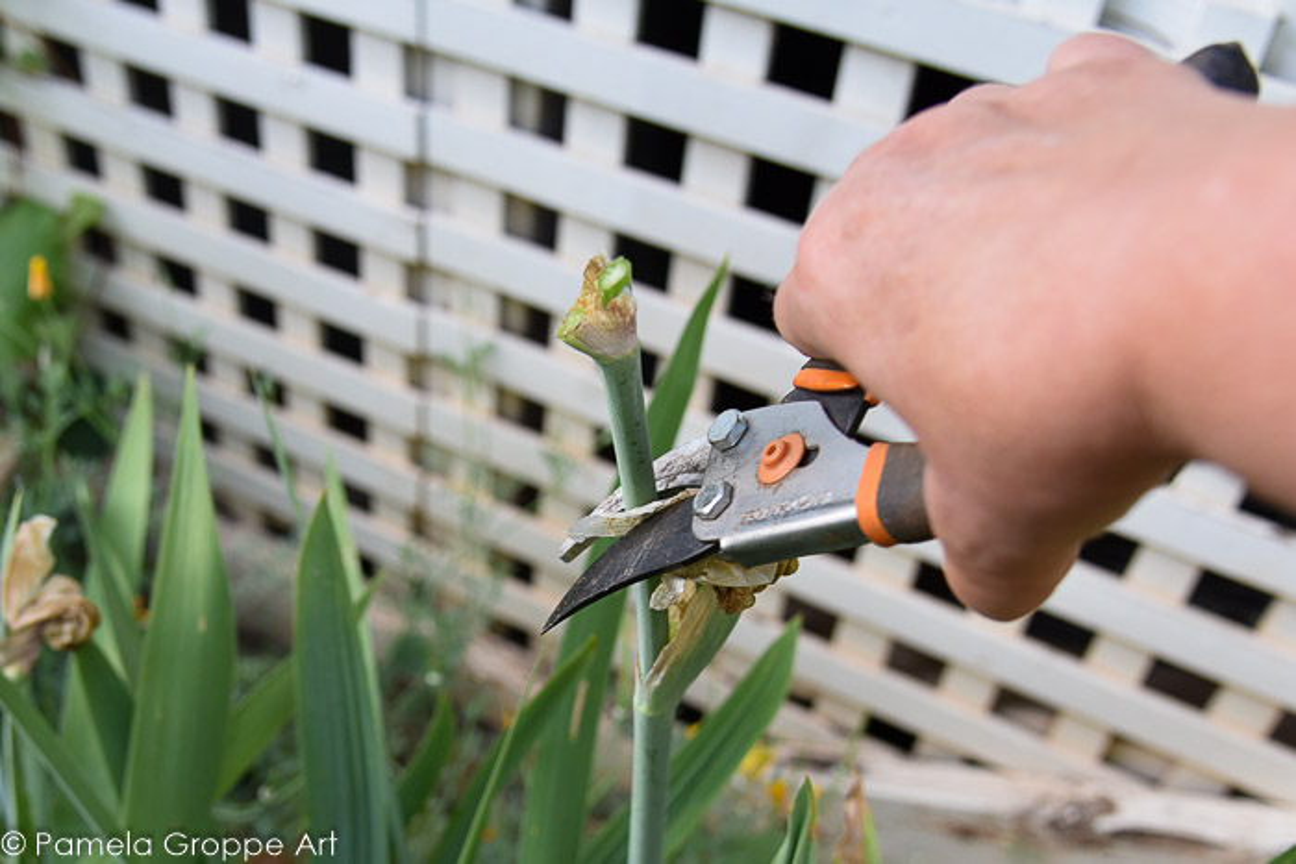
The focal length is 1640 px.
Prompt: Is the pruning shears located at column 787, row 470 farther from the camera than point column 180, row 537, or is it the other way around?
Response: Point column 180, row 537

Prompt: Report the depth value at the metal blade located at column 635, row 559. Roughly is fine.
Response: 14 in

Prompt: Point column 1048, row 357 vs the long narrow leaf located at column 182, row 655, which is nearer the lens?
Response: Point column 1048, row 357

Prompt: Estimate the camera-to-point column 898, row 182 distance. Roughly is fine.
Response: 12 in

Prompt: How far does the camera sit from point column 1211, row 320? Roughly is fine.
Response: 10 in

